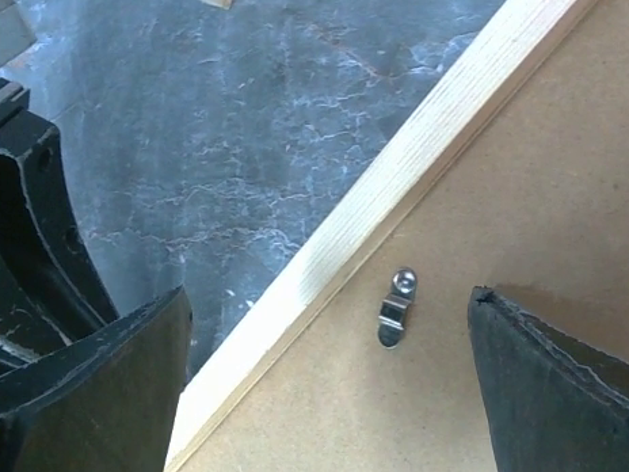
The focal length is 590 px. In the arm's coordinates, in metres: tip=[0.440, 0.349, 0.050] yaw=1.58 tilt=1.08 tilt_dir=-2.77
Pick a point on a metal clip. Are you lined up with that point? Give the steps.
Metal clip: at (403, 288)
Going straight down, the gripper lands at: (383, 299)
Offset right in the picture ≈ 0.006 m
Offset up in the picture ≈ 0.003 m
Picture right, in the arm's axes = (cos(yaw), sin(yaw)) = (cos(1.58), sin(1.58)) = (-0.009, 1.000)
Picture up, in the arm's axes = (-sin(yaw), cos(yaw)) = (-1.000, -0.009)
Move = offset right × picture right + offset up × picture up = 0.006 × (-0.009, 1.000) + 0.003 × (-1.000, -0.009) = (-0.003, 0.006) m
New position = tip + move = (0.440, 0.349) + (-0.003, 0.006) = (0.437, 0.355) m
Length of the move = √((-0.003)² + 0.006²) = 0.007 m
Lined up (within 0.02 m)? 0.007 < 0.02, so yes
